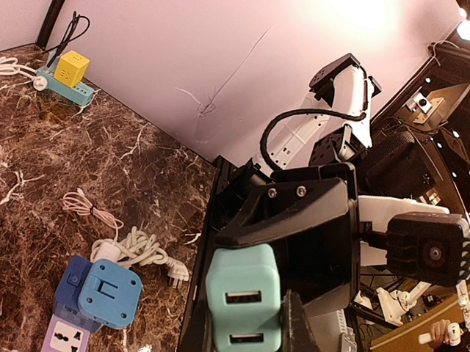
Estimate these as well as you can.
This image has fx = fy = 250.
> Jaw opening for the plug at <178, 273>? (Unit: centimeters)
3.2
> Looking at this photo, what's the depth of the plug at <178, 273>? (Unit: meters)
0.371
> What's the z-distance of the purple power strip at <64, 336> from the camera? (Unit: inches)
7.8
